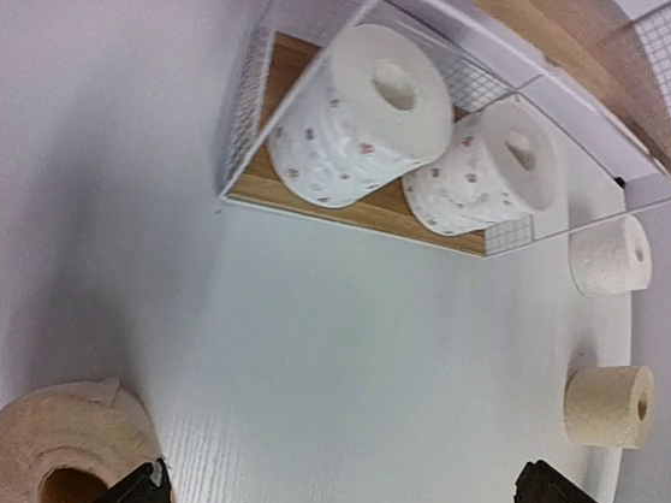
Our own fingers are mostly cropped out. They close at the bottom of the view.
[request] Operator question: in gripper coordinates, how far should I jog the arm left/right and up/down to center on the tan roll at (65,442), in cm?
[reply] 13 centimeters left / 5 centimeters down
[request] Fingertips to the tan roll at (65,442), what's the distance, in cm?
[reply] 15 centimeters
